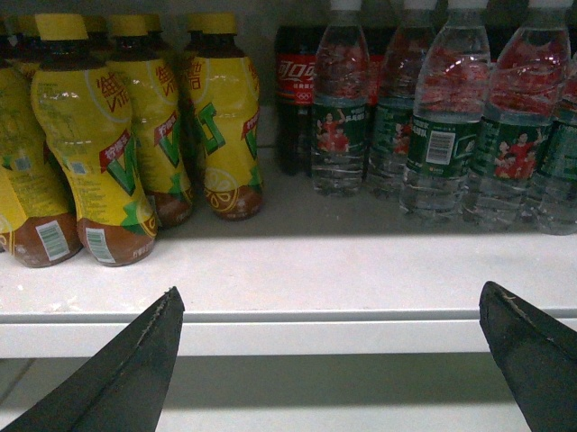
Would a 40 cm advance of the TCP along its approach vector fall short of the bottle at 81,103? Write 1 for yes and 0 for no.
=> 0
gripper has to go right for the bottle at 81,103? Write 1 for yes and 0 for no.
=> 0
